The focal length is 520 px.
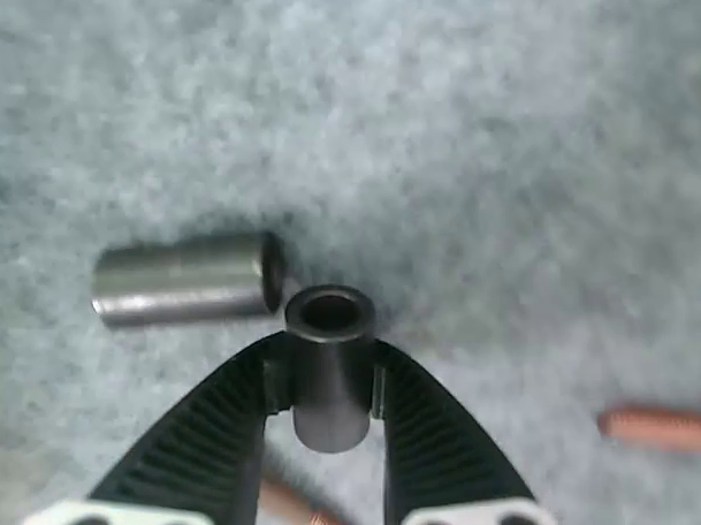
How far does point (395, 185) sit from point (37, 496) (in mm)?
163

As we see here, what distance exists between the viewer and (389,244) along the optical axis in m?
0.111

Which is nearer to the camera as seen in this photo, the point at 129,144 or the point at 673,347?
the point at 129,144

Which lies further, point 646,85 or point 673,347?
point 673,347

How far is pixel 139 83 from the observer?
0.093m

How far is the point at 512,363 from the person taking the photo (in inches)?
5.14

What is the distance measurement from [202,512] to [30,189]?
0.241 feet

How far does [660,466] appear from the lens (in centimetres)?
15.3

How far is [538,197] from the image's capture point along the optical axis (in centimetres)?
10.4

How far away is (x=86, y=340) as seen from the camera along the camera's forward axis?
131 mm

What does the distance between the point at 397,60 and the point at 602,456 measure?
0.421 feet

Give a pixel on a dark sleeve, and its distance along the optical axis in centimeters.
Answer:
(328, 388), 10.7 centimeters

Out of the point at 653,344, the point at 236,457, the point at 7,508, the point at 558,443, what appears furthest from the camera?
the point at 7,508

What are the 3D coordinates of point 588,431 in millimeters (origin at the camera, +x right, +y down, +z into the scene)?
(67, 47, 144)

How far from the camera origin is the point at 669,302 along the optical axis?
11.8cm

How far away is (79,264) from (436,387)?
8.3 centimetres

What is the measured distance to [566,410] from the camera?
0.140 metres

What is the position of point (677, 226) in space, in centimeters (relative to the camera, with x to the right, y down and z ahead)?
(6.7, -0.7, 10.6)
